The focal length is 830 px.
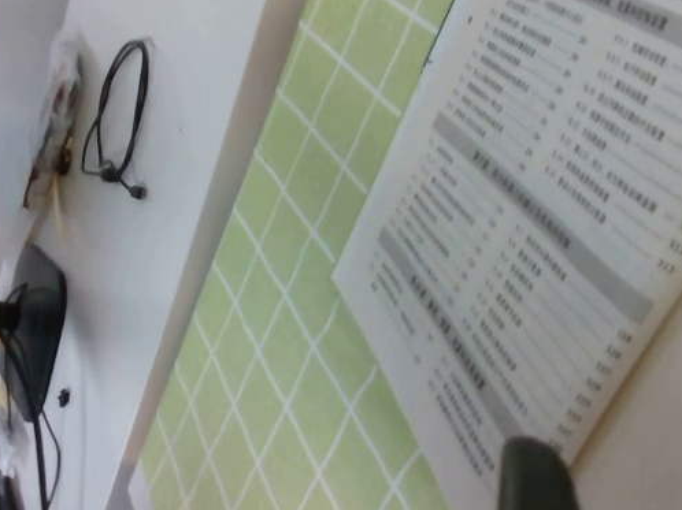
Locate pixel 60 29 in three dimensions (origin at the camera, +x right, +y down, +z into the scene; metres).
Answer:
(-0.271, -0.219, 0.819)

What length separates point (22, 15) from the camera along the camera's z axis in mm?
800

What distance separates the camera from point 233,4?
18.85 inches

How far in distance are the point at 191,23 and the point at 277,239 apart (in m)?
0.191

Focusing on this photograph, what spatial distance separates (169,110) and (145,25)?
9.8cm

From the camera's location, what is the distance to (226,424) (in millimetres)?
439

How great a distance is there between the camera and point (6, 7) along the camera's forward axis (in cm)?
79.0

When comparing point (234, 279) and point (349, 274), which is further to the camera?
point (234, 279)

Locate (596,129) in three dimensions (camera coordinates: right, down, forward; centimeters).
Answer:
(7.5, -3.7, 24.6)

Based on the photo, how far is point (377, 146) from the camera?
1.156 ft

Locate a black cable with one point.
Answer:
(119,110)

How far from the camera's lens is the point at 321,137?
0.392 meters

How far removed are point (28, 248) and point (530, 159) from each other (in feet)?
1.990

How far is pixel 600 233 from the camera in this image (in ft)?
0.773

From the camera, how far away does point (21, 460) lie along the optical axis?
725 mm

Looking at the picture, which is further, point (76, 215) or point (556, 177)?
point (76, 215)

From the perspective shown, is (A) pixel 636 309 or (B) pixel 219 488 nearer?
(A) pixel 636 309

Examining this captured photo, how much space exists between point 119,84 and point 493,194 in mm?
439
